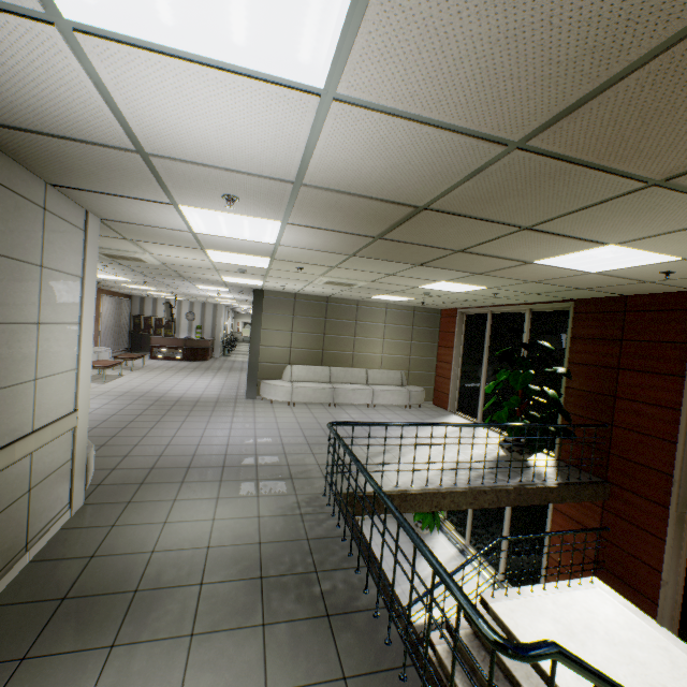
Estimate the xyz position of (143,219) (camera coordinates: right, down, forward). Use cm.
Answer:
(-219, -135, 375)

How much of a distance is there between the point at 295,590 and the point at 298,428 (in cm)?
477

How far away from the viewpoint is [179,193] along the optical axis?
9.44 ft

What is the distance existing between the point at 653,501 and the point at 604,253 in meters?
4.40

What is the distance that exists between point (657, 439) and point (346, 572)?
212 inches

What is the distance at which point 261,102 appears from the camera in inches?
63.1

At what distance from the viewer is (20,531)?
9.58 ft

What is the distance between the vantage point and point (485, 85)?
138 cm

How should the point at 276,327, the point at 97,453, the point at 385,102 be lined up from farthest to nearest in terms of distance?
the point at 276,327 > the point at 97,453 > the point at 385,102

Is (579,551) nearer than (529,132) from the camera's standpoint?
No

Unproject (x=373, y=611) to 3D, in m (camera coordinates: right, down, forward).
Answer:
(0.24, 2.19, 2.81)

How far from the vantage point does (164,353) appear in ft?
57.1

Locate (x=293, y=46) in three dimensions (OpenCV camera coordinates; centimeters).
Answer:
(-18, -110, 127)

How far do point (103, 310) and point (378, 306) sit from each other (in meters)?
13.3

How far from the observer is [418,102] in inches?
59.6

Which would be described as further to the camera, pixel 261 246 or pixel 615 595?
pixel 615 595

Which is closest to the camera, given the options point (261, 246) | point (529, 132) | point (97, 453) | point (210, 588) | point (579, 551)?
point (529, 132)

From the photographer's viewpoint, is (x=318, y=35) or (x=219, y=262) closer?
(x=318, y=35)

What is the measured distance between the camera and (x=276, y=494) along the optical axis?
4.62 meters

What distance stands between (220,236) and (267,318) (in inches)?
240

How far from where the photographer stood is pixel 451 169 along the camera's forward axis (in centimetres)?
208

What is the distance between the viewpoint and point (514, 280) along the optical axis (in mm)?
5488

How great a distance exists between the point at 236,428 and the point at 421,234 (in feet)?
18.7
